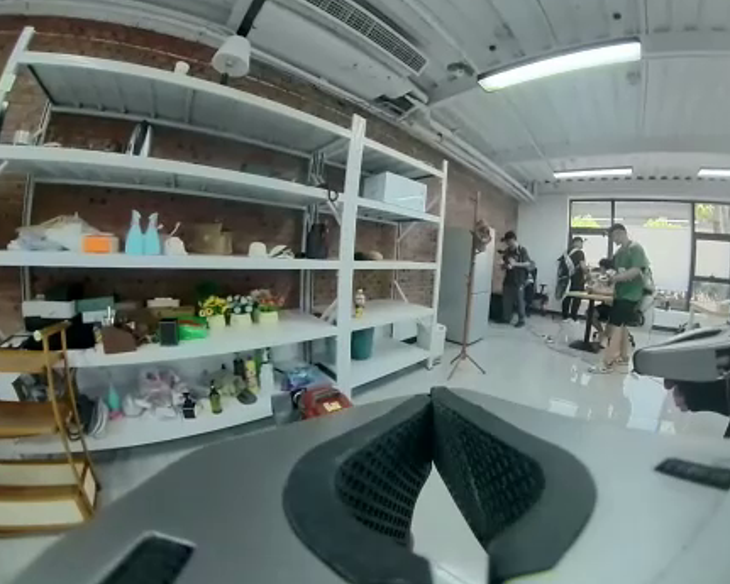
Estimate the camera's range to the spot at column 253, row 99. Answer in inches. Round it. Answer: 43 in
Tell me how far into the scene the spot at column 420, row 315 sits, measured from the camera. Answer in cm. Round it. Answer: 218 cm
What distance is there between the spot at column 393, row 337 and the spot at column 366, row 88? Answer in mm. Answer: 2456 mm
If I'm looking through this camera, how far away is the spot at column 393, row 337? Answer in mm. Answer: 2787 mm
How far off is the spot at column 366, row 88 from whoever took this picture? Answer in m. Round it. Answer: 1.85 m
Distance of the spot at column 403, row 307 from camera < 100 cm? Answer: No
